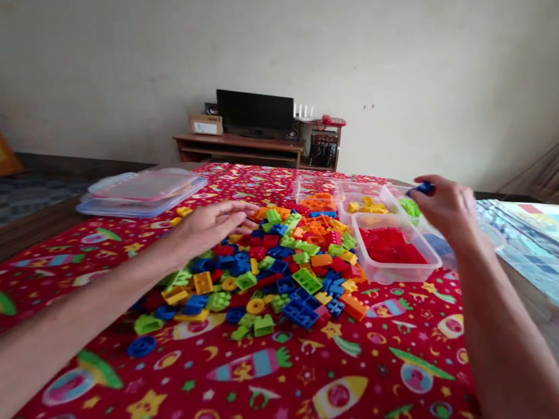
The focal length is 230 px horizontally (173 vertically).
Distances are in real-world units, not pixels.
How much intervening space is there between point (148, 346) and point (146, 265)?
125 mm

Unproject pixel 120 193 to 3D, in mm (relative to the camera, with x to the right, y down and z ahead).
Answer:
(-301, -45, 546)

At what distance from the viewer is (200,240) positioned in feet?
0.883

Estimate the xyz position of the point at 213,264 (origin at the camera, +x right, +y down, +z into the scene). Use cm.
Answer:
(-8.2, 9.7, 34.7)

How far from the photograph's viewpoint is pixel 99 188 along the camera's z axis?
1.845ft

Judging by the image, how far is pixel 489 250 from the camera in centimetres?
20.4

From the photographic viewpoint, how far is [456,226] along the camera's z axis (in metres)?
0.218

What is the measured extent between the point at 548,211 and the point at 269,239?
6.491 ft

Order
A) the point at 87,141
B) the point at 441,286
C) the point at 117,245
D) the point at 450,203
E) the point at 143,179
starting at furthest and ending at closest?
1. the point at 87,141
2. the point at 143,179
3. the point at 117,245
4. the point at 441,286
5. the point at 450,203

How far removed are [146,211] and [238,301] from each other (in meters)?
0.332

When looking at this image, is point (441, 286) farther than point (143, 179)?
No

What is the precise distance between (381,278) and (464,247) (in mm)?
170

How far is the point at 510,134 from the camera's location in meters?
1.520

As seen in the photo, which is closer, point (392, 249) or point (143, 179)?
point (392, 249)

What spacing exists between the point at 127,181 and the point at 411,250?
614 millimetres

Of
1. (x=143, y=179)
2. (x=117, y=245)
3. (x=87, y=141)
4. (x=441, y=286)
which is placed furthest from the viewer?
(x=87, y=141)

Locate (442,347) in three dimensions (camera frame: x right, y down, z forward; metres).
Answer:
(0.193, 0.219, 0.248)

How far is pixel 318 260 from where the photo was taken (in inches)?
13.58

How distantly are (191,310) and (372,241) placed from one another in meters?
0.300

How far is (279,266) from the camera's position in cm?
33.9

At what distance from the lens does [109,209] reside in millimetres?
528

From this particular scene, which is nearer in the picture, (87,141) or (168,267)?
(168,267)

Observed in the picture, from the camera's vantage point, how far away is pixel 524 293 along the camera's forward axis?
0.313 m
